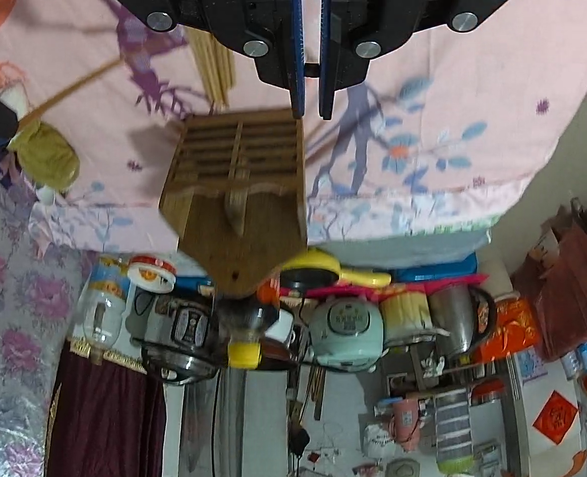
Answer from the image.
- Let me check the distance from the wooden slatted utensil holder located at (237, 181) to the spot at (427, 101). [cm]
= 23.5
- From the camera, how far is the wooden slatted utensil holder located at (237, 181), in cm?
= 29.1
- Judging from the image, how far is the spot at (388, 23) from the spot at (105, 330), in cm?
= 83.8
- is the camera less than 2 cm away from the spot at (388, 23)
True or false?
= false
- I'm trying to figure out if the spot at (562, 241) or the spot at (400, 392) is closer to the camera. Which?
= spot at (562, 241)
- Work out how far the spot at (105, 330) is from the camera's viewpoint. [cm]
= 66.3
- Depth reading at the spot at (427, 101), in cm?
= 31.0
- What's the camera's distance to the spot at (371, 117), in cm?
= 33.5
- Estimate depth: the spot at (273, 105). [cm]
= 33.2
